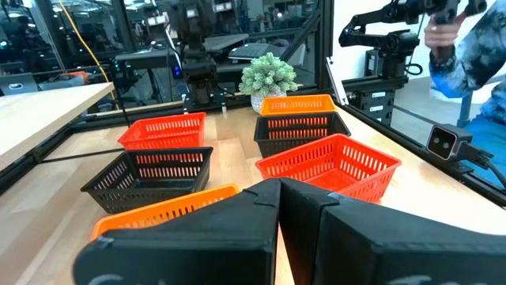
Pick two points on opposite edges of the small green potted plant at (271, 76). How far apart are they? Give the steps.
Actual size ≈ 12.9 cm
Edge pixels: (243, 93), (290, 66)
Size in the image = sqrt((290 - 243)^2 + (93 - 66)^2) = 54 px
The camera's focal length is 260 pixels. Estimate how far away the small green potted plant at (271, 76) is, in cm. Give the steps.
Depth = focal length * actual size / size in the image = 260 * 12.9 / 54 = 62.1 cm
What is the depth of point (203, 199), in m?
0.296
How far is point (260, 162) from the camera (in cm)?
34.2
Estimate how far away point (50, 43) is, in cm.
236.4
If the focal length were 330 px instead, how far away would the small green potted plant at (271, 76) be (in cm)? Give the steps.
Depth = focal length * actual size / size in the image = 330 * 12.9 / 54 = 78.8 cm
